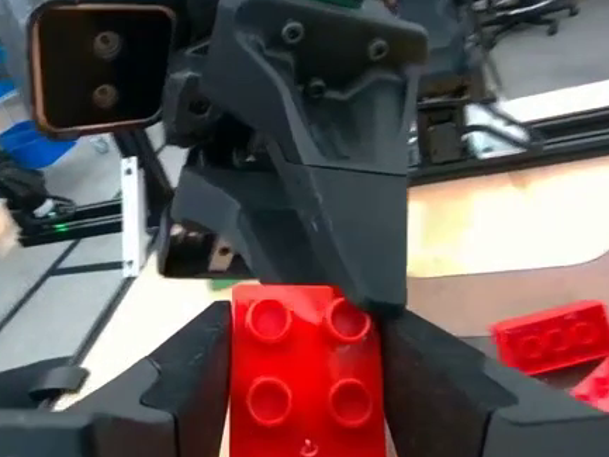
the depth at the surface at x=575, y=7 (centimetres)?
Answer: 317.2cm
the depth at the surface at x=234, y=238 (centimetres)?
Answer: 14.4cm
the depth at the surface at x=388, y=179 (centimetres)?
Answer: 11.1cm
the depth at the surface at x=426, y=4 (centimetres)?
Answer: 43.5cm
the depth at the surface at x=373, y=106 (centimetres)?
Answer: 12.6cm
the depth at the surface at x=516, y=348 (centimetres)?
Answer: 29.3cm
